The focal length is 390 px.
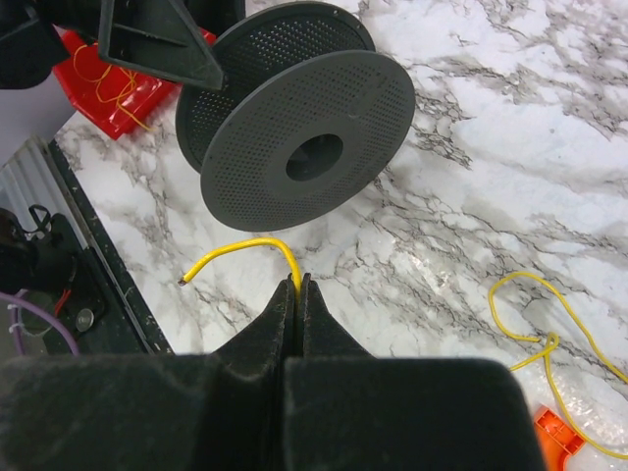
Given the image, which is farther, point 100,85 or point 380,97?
point 100,85

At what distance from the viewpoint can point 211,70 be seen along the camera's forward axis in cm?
25.3

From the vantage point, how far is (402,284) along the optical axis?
378 millimetres

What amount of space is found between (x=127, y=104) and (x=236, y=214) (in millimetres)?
345

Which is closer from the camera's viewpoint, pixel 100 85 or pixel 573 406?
pixel 573 406

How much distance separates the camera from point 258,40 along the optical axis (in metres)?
0.27

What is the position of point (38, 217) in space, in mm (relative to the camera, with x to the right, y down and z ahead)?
(-434, -32, 594)

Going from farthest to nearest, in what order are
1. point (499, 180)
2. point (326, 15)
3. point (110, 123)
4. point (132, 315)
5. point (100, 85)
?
1. point (100, 85)
2. point (110, 123)
3. point (132, 315)
4. point (499, 180)
5. point (326, 15)

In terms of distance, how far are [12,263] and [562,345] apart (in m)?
0.58

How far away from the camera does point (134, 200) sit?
0.54 m

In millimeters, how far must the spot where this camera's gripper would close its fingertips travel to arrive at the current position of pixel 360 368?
116

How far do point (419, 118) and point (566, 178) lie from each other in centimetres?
15.5

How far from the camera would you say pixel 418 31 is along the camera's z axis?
44.8 cm

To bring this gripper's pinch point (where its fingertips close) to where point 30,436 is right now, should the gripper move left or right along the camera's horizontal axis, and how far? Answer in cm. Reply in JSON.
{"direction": "left", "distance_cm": 1.7}

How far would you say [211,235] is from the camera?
0.48 meters

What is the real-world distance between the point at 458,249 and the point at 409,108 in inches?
5.56

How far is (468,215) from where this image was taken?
373 millimetres

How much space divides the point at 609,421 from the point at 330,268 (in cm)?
26.5

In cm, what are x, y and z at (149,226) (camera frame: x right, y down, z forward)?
(-22.5, -1.5, 51.7)

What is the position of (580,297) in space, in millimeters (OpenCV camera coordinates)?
(223, 51, 322)

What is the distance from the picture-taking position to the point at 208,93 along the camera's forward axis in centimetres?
27.6

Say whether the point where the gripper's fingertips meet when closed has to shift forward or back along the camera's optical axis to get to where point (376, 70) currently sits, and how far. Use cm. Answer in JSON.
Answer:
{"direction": "forward", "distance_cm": 11.6}

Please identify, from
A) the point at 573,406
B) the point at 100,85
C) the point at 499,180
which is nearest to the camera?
the point at 573,406

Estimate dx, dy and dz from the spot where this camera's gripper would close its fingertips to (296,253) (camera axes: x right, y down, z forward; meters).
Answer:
(-0.016, -0.002, 0.279)

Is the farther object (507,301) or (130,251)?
(130,251)

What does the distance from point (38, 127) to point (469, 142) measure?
70.5cm

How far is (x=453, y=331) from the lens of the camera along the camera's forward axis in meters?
0.35
